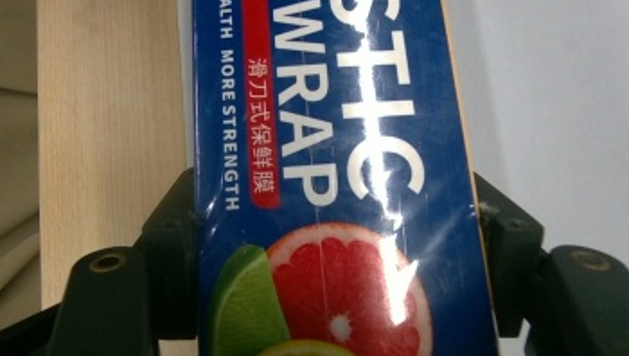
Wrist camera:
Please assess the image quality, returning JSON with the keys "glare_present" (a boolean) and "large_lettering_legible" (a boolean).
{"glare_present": true, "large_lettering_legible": true}

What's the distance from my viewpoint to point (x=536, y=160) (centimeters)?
Looks like 16.1 cm.

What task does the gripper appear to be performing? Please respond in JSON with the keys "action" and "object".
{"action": "grasping or positioning to grasp", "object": "box of plastic wrap"}

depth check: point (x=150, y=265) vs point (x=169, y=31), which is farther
I think point (x=169, y=31).

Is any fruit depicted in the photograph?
Yes, fruit is depicted.

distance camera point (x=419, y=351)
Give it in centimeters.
It's roughly 6.0 cm from the lens.

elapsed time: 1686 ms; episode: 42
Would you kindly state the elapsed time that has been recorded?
The recorded elapsed time is 1686 ms.

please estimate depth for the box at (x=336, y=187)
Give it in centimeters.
I'd estimate 6.2 cm.

